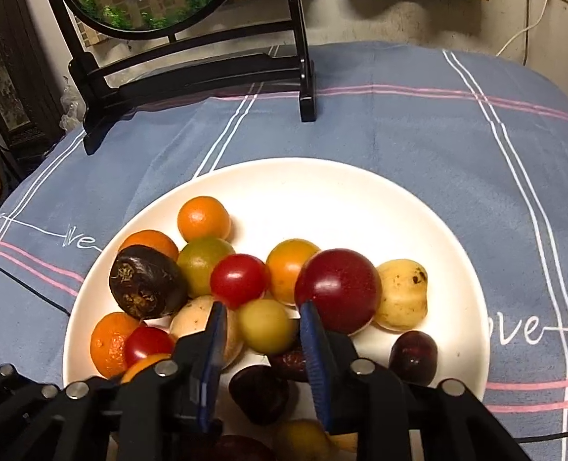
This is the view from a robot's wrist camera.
Operator: How far into the scene is point (102, 145), counting from the camera (mm)? No need to be exact. Write numbers in words.
Robot: three hundred ninety-three millimetres
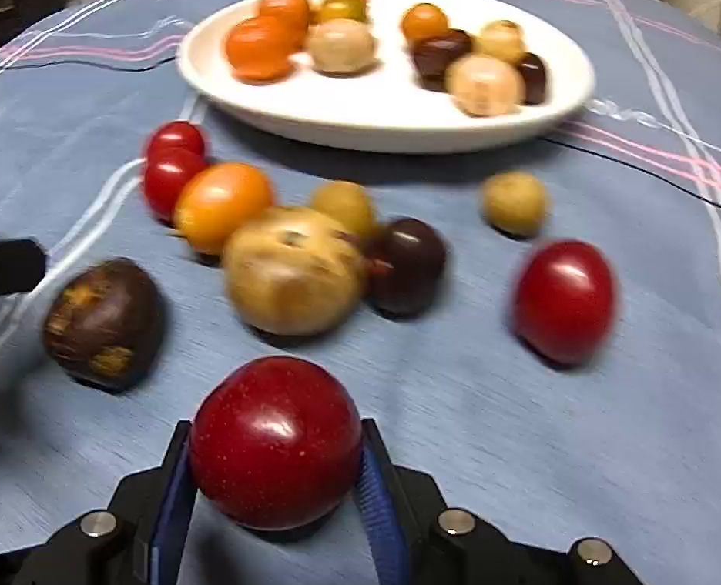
Operator: How far into the scene is point (268, 203), counting from the camera (mm)? No need to be exact. Write numbers in words.
Robot: one hundred seventy-one millimetres
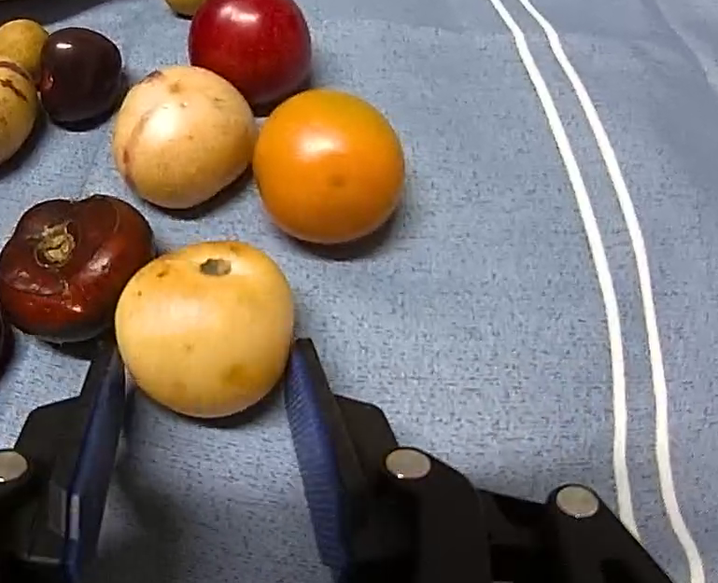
Operator: How far into the scene is point (484, 315), counting from the camera (mm)? No need to be exact. Write numbers in words.
Robot: one hundred forty-one millimetres
